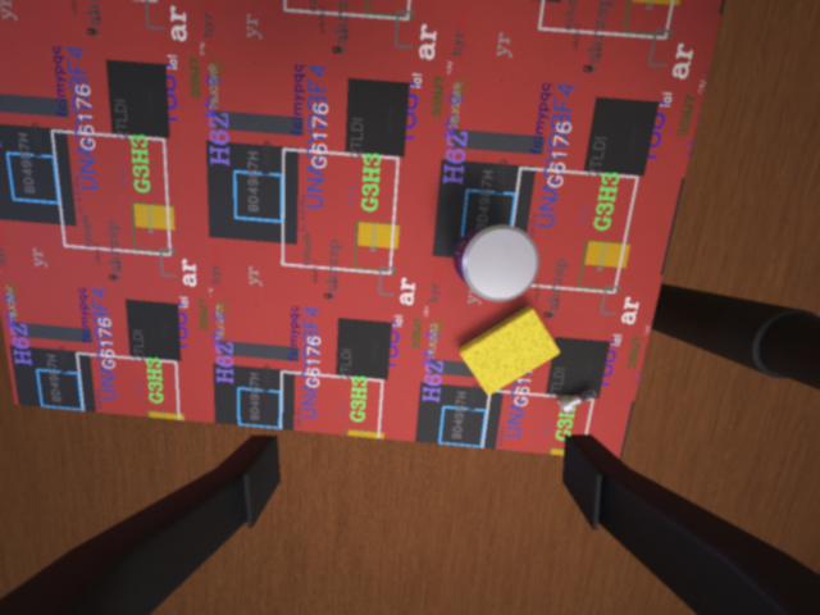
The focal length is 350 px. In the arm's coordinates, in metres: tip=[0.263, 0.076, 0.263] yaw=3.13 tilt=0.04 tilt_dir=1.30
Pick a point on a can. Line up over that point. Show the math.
Can: pixel (497, 262)
Spot straight below the gripper: (421, 297)
Error right in the picture: about 0.073 m
Error up in the picture: about 0.053 m
Picture right, in the arm's axes = (cos(yaw), sin(yaw)) = (cos(3.13), sin(3.13)) = (-1.000, 0.012)
Picture up, in the arm's axes = (-sin(yaw), cos(yaw)) = (-0.012, -1.000)
Move = error right * picture right + error up * picture up = 0.073 * (-1.000, 0.012) + 0.053 * (-0.012, -1.000) = (-0.074, -0.052) m
Target = tip + move = (0.263, 0.076) + (-0.074, -0.052) = (0.189, 0.024) m
Length of the move = sqrt((-0.074)^2 + (-0.052)^2) = 0.090 m
Lined up already (within 0.02 m)? 0.090 >= 0.02, so no
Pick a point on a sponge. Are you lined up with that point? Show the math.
Sponge: pixel (509, 349)
Spot straight below the gripper: (421, 297)
Error right in the picture: about 0.110 m
Error up in the picture: about -0.062 m
Picture right, in the arm's axes = (cos(yaw), sin(yaw)) = (cos(3.13), sin(3.13)) = (-1.000, 0.012)
Picture up, in the arm's axes = (-sin(yaw), cos(yaw)) = (-0.012, -1.000)
Move = error right * picture right + error up * picture up = 0.110 * (-1.000, 0.012) + (-0.062) * (-0.012, -1.000) = (-0.109, 0.063) m
Target = tip + move = (0.263, 0.076) + (-0.109, 0.063) = (0.154, 0.139) m
Length of the move = sqrt((-0.109)^2 + 0.063^2) = 0.126 m
Lined up (within 0.02 m)? 0.126 >= 0.02, so no
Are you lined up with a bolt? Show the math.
Bolt: pixel (574, 400)
Spot straight below the gripper: (421, 297)
Error right in the picture: about 0.201 m
Error up in the picture: about -0.136 m
Picture right, in the arm's axes = (cos(yaw), sin(yaw)) = (cos(3.13), sin(3.13)) = (-1.000, 0.012)
Picture up, in the arm's axes = (-sin(yaw), cos(yaw)) = (-0.012, -1.000)
Move = error right * picture right + error up * picture up = 0.201 * (-1.000, 0.012) + (-0.136) * (-0.012, -1.000) = (-0.199, 0.138) m
Target = tip + move = (0.263, 0.076) + (-0.199, 0.138) = (0.064, 0.214) m
Length of the move = sqrt((-0.199)^2 + 0.138^2) = 0.242 m
Lined up (within 0.02 m)? 0.242 >= 0.02, so no
